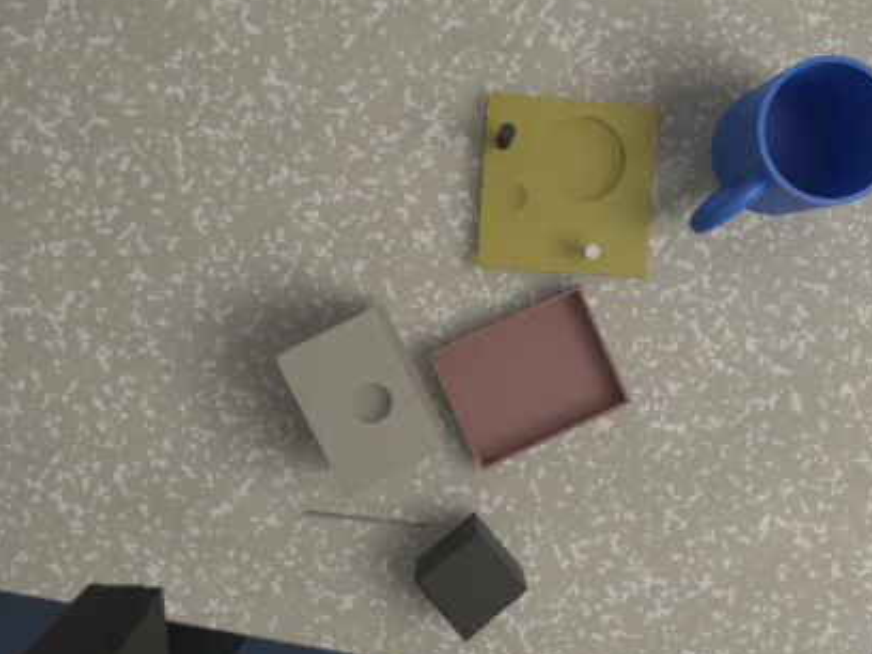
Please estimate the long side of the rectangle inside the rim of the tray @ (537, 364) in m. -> 0.083
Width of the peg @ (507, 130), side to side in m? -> 0.008
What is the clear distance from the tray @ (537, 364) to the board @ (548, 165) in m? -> 0.006
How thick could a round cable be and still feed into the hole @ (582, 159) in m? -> 0.045
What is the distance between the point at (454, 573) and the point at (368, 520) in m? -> 0.062
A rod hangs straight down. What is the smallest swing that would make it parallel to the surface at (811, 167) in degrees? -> 90
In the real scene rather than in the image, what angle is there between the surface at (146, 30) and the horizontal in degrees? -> 0
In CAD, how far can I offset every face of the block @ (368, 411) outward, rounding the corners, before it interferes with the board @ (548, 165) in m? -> 0.053
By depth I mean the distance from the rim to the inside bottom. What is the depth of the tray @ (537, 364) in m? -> 0.012
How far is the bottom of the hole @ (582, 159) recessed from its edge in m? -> 0.005
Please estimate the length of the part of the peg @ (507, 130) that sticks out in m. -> 0.041
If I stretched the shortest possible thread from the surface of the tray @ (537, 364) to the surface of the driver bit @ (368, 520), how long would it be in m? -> 0.041
